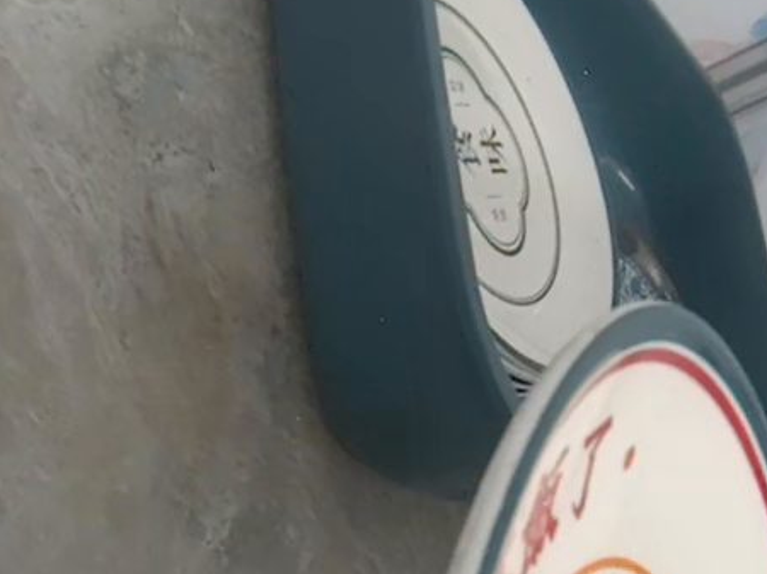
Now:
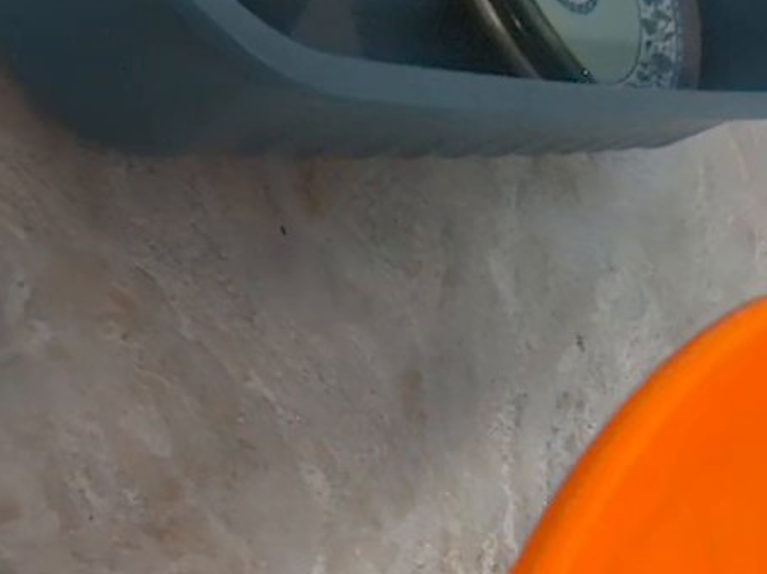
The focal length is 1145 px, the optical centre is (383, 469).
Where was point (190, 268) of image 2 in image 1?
[397, 567]
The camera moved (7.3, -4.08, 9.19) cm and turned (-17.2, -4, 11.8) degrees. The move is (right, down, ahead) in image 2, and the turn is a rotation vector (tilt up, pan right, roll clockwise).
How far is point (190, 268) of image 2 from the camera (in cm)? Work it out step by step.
Same point in image 1: (397, 567)
Lens distortion: small, but non-square pixels can throw off triangulation
Estimated depth: about 28.0 cm
